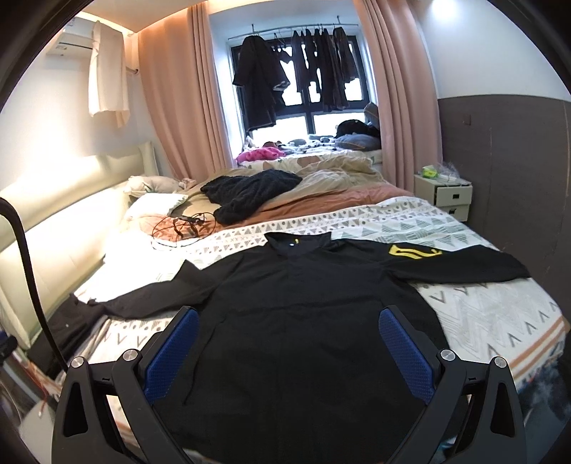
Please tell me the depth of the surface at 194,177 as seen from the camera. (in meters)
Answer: Approximately 1.661m.
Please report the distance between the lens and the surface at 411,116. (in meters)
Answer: Approximately 1.339m.
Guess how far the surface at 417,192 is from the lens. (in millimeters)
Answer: Approximately 1510mm.
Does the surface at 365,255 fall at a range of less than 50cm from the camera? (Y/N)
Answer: N.
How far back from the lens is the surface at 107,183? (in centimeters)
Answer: Approximately 105.4cm.
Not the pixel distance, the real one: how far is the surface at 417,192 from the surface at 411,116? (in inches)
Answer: Approximately 24.9in.
